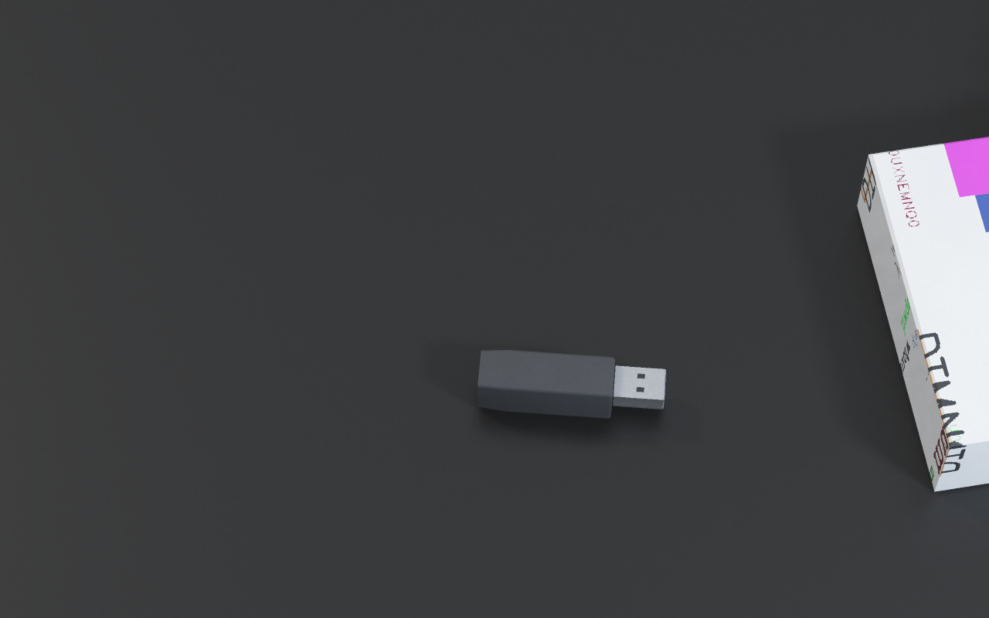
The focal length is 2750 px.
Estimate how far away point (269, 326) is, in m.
0.66
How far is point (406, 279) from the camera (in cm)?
66.2
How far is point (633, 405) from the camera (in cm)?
63.9
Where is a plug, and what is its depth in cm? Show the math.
Position in the image: (565, 384)
Edges: (478, 378), (664, 391)
Apparent span = sqrt((664 - 478)^2 + (391 - 378)^2) = 186 px
Physical span ≈ 4.3 cm
Distance = focal length * physical span / apparent span = 2750 * 4.3 / 186 = 63.6 cm
